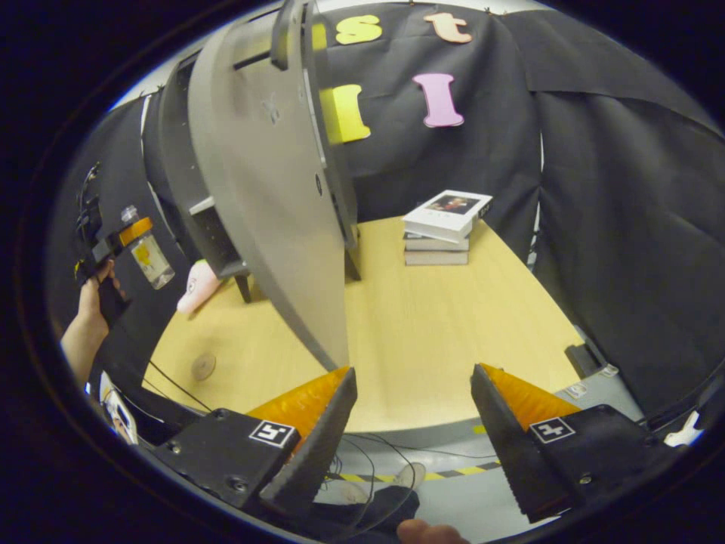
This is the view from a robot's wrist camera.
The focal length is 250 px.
The spot at x=213, y=380 has a depth from the camera of 46.9 cm.
The spot at x=515, y=367 has a depth from the camera of 32.8 cm.
The table at x=434, y=332 has a depth from the camera of 44.9 cm.
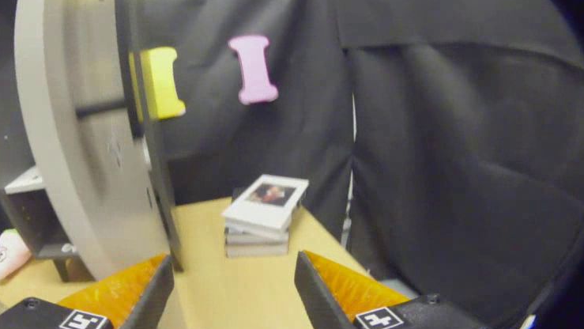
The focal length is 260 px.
The spot at x=414, y=39 has a depth from the camera of 75.2 cm.
The spot at x=360, y=18 has a depth from the camera of 87.1 cm.
The spot at x=339, y=5 has a depth from the camera of 90.4 cm.
